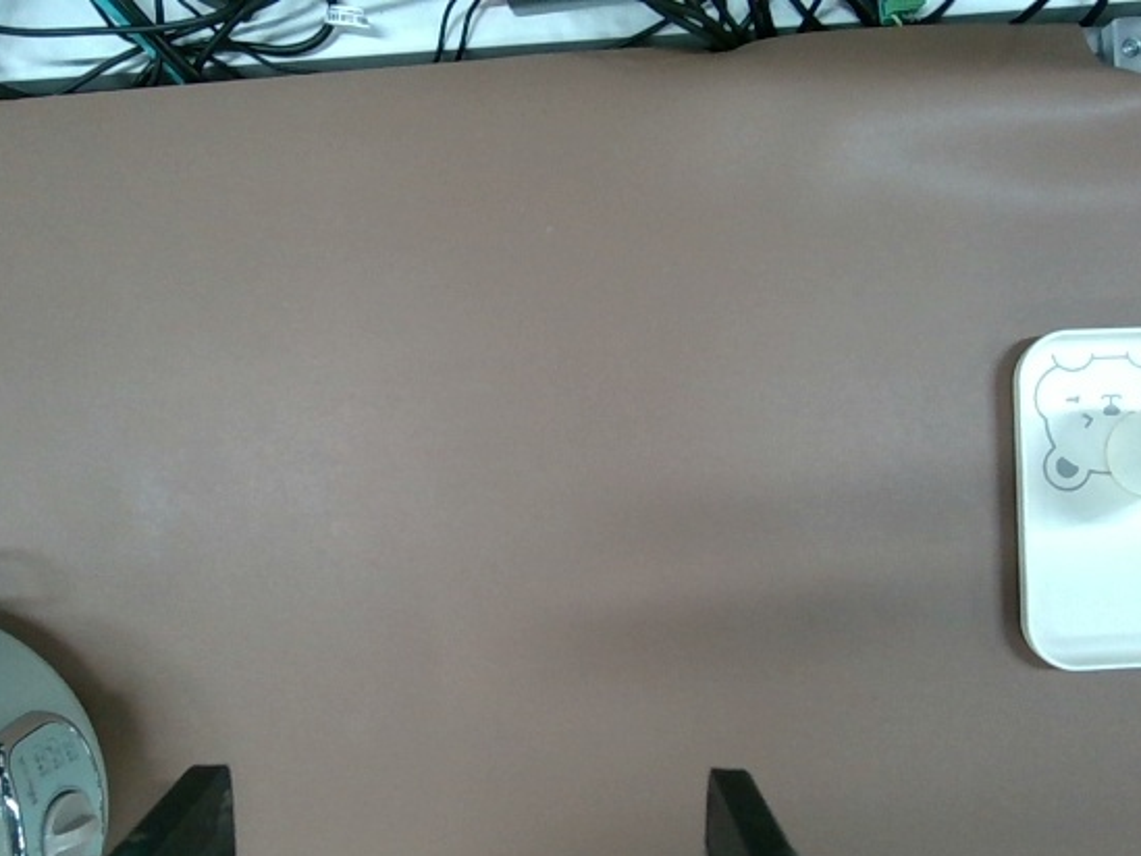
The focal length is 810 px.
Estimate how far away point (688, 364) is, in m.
0.523
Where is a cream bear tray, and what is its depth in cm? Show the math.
Pixel: (1098, 541)
Opposite edges: (1096, 331), (1096, 667)
Size in pixels = 667 - 331 = 336 px
Real size ≈ 22.1 cm
Depth = focal length × real size / size in pixels = 810 × 22.1 / 336 = 53.3 cm
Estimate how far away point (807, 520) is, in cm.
52.6
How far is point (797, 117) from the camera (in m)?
0.523
